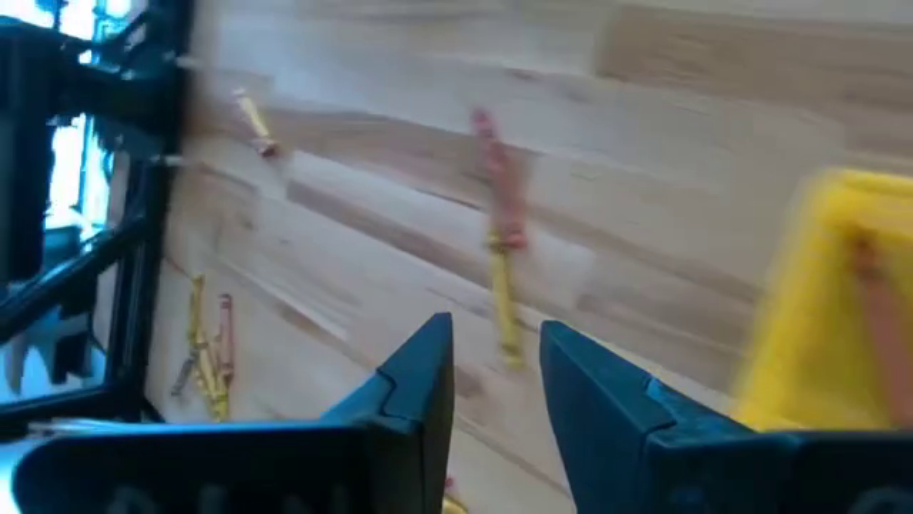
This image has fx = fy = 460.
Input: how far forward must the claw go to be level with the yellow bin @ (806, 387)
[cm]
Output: 6.8 centimeters
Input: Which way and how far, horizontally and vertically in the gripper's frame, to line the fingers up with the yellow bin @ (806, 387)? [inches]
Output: right 5.3 inches, down 2.6 inches
